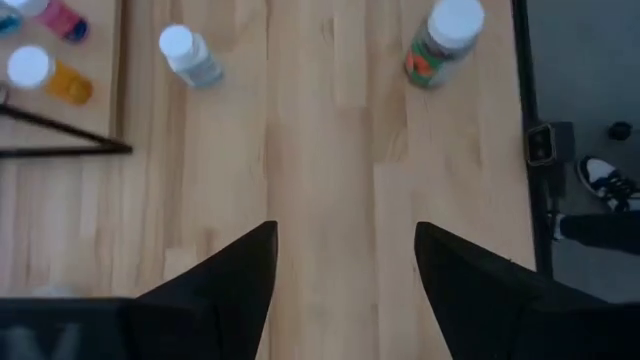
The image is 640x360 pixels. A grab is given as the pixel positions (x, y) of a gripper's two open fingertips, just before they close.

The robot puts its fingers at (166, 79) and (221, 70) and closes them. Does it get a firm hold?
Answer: No

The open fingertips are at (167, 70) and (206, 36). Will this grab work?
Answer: Yes

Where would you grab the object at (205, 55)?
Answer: [[167, 75], [211, 37]]

